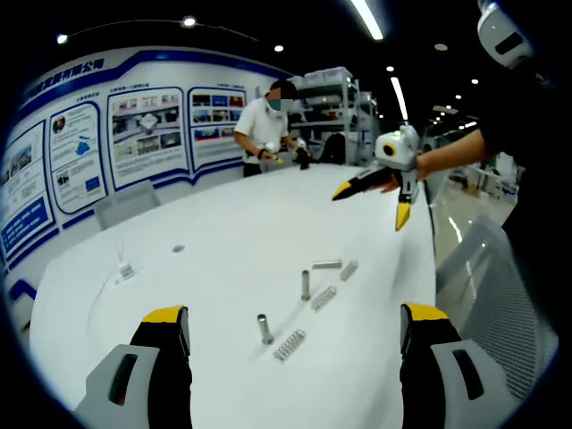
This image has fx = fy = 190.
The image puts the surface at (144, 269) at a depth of 36.4 cm.
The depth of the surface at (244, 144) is 130.5 cm.
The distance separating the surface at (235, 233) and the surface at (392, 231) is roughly 46.3 cm.
